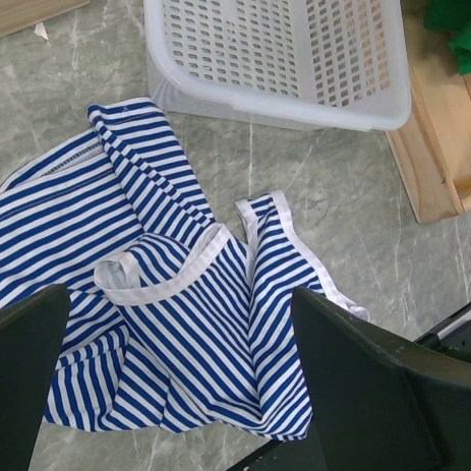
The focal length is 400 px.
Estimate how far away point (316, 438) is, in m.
0.402
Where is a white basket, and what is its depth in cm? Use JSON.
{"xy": [283, 63], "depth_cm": 44.2}
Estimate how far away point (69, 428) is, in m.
0.303
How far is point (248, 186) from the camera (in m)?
0.408
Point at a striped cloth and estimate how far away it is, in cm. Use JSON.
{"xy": [179, 345], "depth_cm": 29.9}
